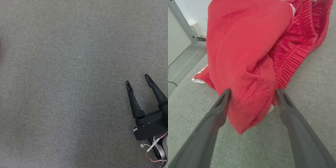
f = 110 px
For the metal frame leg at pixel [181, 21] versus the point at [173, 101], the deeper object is the metal frame leg at pixel [181, 21].
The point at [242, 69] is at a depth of 3.8 inches.
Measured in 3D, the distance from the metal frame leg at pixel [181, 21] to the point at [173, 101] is 26.3 inches.
